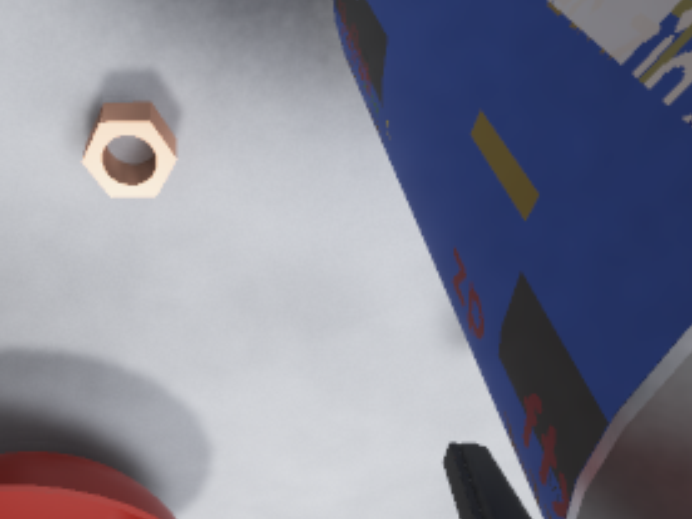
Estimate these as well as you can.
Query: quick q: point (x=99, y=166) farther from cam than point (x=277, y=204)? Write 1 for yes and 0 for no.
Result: 0
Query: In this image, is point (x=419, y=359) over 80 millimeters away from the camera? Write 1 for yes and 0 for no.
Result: 1
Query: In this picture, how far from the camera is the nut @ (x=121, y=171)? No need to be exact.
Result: 135 millimeters
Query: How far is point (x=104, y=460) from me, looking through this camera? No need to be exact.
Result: 196 millimeters
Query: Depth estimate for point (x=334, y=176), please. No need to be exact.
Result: 150 millimeters
